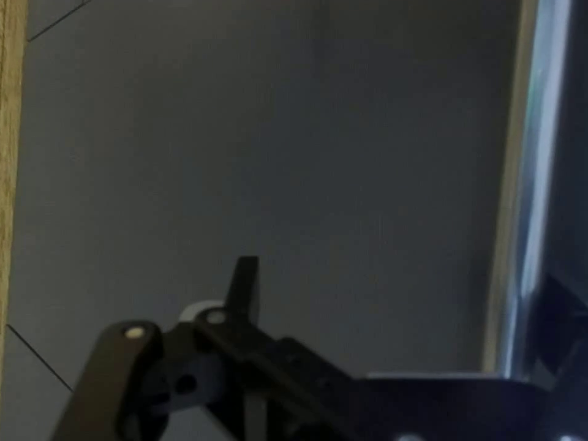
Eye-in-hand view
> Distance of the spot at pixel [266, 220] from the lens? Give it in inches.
10.1 in, roughly.
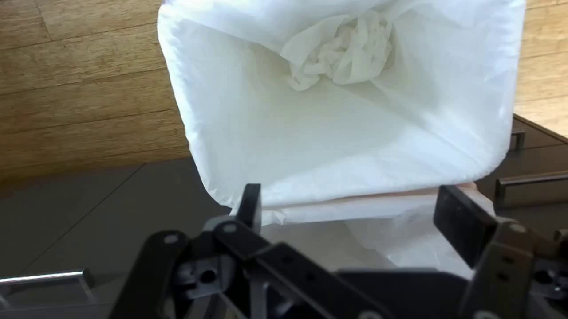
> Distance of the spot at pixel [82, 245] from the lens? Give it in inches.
25.7 in, roughly.
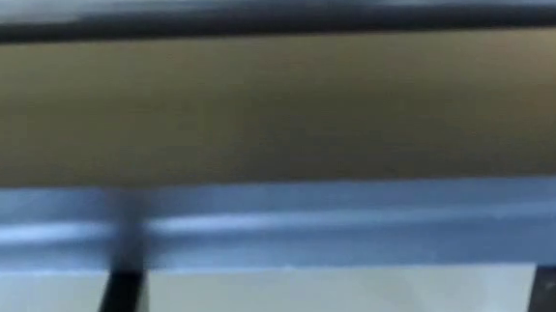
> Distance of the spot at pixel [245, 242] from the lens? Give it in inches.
5.5 in, roughly.
